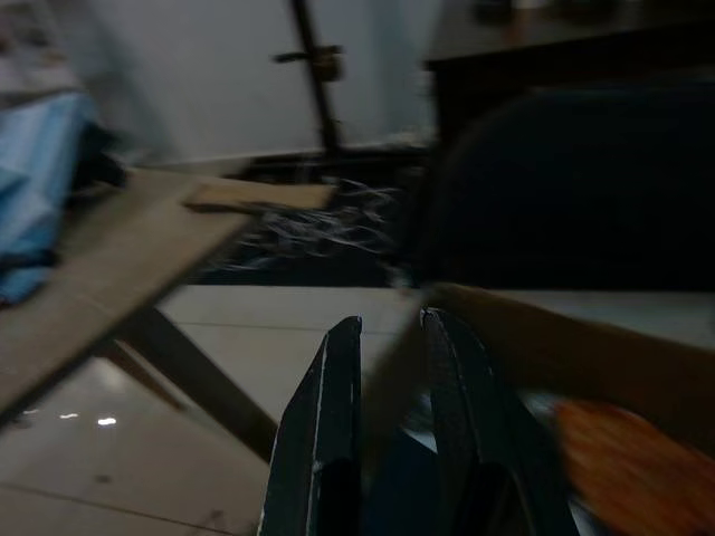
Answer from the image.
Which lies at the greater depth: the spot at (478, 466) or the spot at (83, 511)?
the spot at (83, 511)
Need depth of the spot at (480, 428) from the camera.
about 6.9 cm
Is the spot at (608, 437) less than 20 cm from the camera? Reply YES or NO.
NO
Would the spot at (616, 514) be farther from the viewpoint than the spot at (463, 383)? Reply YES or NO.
YES
